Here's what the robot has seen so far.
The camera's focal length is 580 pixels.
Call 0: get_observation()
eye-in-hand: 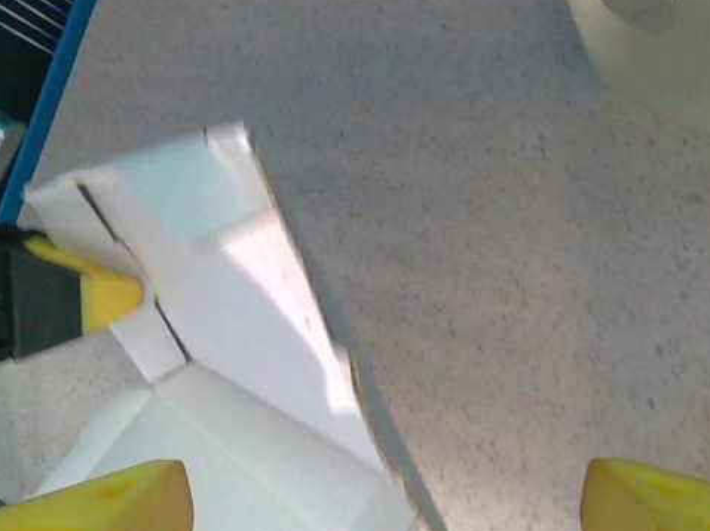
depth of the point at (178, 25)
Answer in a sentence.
The point at (178, 25) sits about 646 mm away.
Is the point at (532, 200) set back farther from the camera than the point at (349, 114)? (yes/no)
No
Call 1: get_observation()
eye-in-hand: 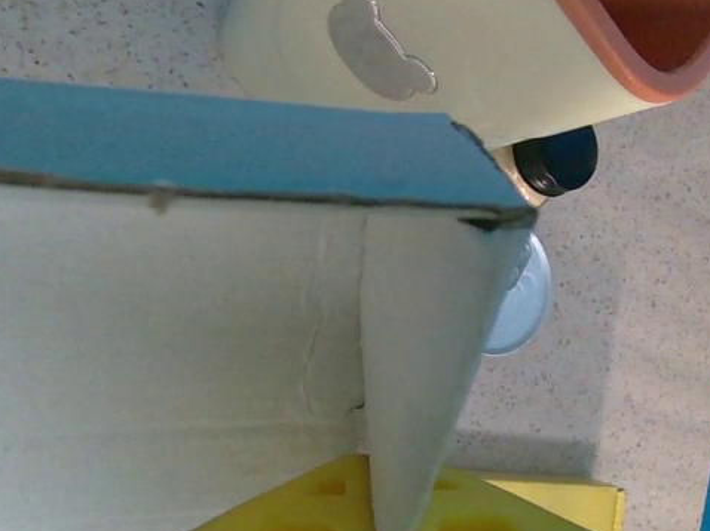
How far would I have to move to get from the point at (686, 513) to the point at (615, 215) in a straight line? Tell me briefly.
About 252 mm, straight-line.
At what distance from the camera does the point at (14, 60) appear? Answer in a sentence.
The point at (14, 60) sits about 268 mm away.
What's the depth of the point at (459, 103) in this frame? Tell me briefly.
About 205 mm.
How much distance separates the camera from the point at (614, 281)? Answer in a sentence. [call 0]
It's roughly 363 mm from the lens.
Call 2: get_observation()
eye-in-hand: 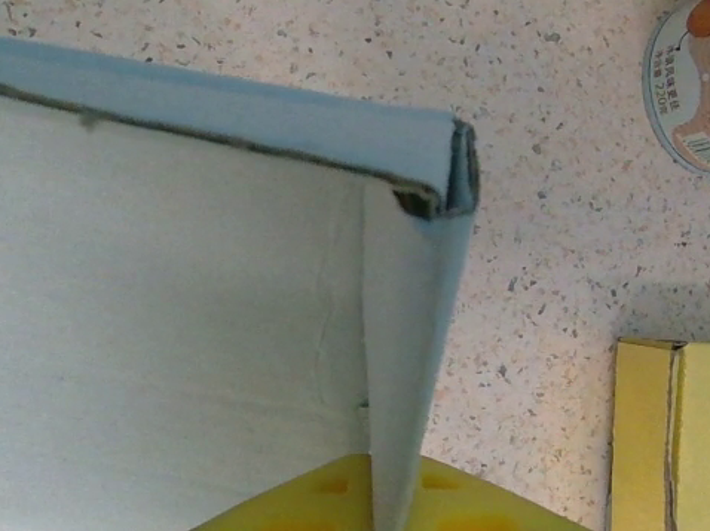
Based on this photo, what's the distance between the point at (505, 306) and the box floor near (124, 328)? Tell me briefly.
Estimated: 130 mm.
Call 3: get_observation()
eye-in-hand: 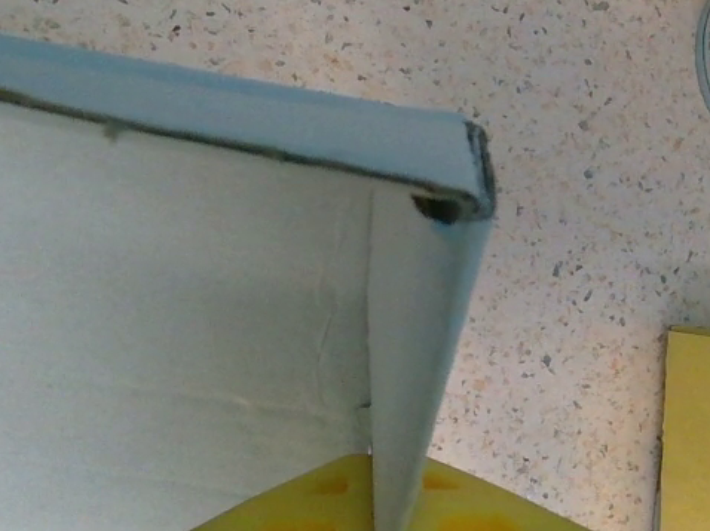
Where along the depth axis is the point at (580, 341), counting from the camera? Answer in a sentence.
The camera is 203 mm from the point at (580, 341).
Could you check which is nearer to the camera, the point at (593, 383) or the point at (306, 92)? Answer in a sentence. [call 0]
Pretty sure it's the point at (593, 383).
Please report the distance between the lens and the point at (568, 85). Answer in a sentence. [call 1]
It's 165 mm away.
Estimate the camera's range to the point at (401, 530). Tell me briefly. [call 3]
About 66 mm from the camera.
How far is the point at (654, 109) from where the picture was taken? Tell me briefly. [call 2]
Depth: 232 mm.
